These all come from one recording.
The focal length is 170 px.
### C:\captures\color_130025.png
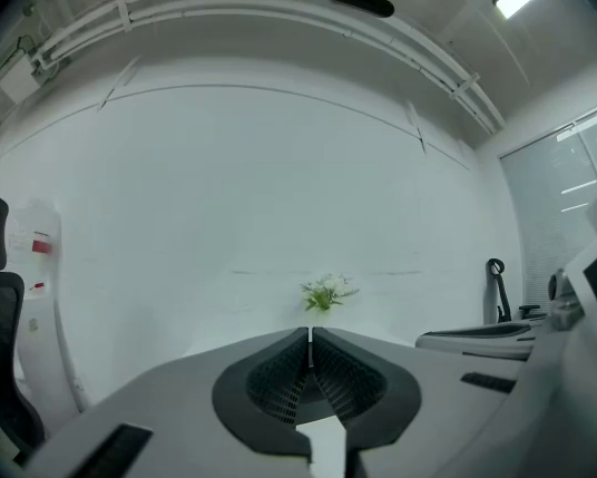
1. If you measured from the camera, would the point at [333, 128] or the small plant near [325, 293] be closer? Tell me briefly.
The small plant near [325, 293], by the look of it.
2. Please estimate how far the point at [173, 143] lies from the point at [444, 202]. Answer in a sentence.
They're about 66 in apart.
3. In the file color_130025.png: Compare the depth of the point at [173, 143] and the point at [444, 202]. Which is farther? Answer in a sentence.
The point at [444, 202] is more distant.
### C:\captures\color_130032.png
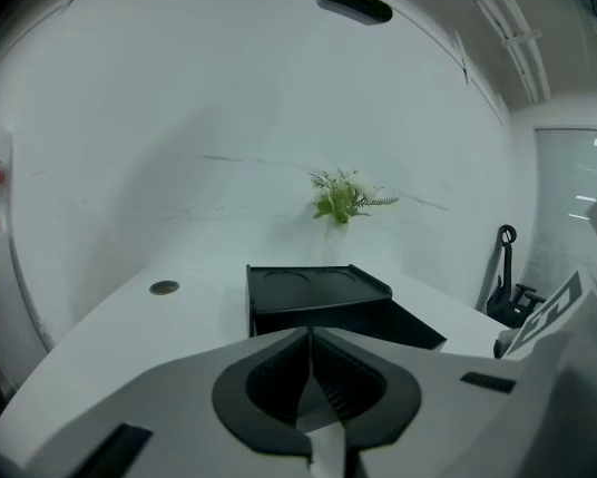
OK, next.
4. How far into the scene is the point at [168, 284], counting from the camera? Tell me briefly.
Looks like 12 in.
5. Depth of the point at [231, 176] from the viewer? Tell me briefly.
15 in or so.
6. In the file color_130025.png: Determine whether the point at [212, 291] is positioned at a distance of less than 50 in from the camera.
yes
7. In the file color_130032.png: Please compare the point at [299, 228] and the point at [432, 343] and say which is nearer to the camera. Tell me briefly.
Closer: the point at [432, 343]
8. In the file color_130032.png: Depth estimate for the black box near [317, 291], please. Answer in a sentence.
The depth is 10 in.
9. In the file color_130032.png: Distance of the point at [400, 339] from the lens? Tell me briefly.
Approximately 8 in.
